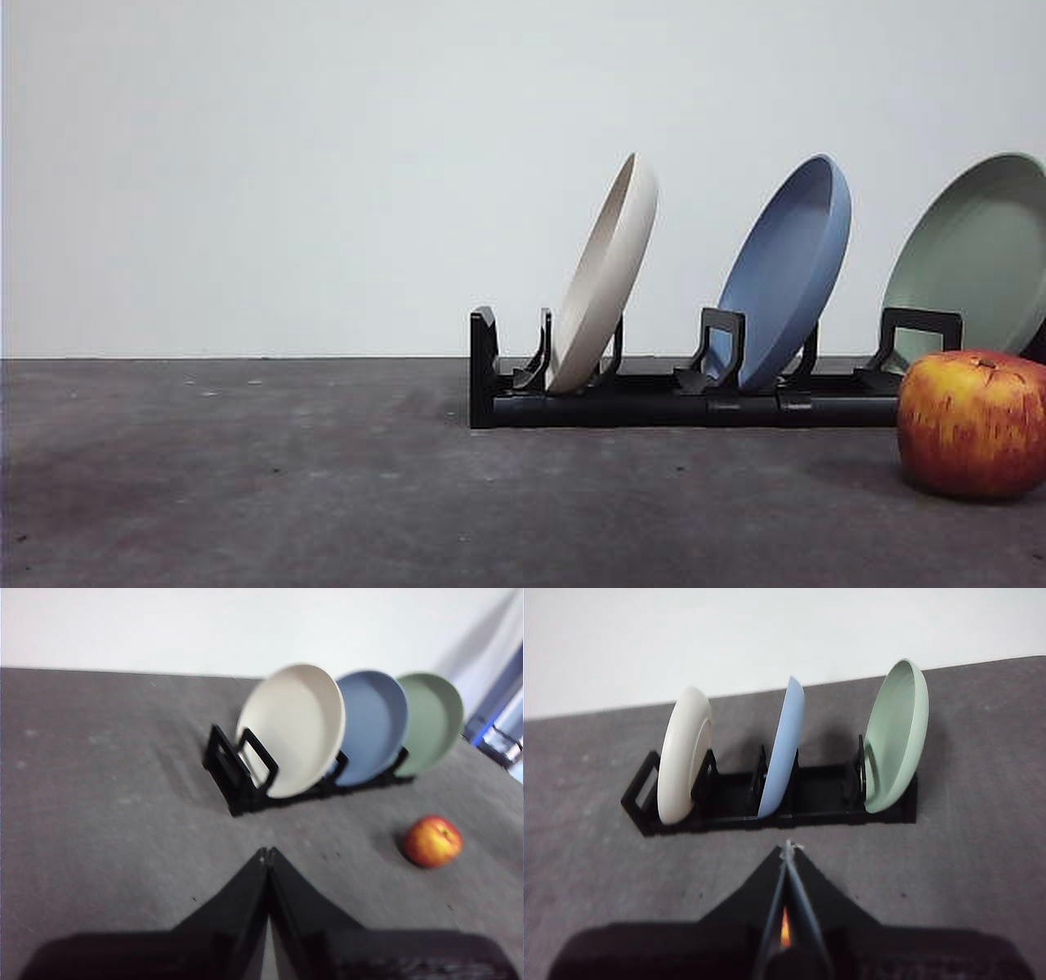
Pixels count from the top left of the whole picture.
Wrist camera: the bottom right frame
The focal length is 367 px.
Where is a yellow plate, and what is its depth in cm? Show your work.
Location: (684, 763)
Opposite edges: (668, 824), (699, 691)
Span in the image = sqrt((699 - 668)^2 + (824 - 691)^2) = 137 px
True span: about 18.1 cm
Depth = focal length * true span / span in the image = 367 * 18.1 / 137 = 48.5 cm
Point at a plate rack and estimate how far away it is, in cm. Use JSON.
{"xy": [735, 813], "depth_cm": 56.1}
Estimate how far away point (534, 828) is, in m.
0.63
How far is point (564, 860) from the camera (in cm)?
55.8
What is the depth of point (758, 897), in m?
0.09
